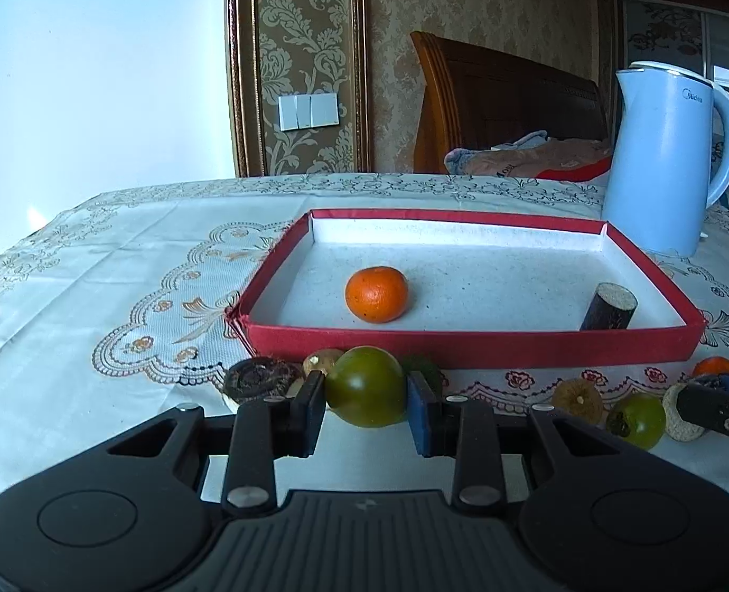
Tell me if the spot at pixel <493, 402> is farther away than the spot at pixel <472, 288>. Answer in JSON. Answer: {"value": false}
ok so the spot at pixel <497, 65> and the spot at pixel <676, 456>, which one is further away from the camera in this shot
Answer in JSON. Answer: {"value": "spot at pixel <497, 65>"}
Estimate how far from the lens the spot at pixel <611, 373> is. Report lengths in cm. Answer in JSON. Answer: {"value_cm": 22.1}
Looking at this photo, what's the depth of the spot at pixel <485, 60> (cm)? Answer in JSON. Answer: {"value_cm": 128.3}
Give me the range from the camera to the spot at pixel <578, 46>. Report lengths in cm. Answer in JSON. Answer: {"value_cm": 186.8}
Quick check: how far is the spot at pixel <497, 65> from the spot at pixel <578, 46> (cm)? Answer in JSON. Answer: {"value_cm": 117.5}
Calculate the distance from the spot at pixel <472, 288> to the spot at pixel <493, 402>. Report lengths in cm. Answer in JSON. Answer: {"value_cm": 12.5}
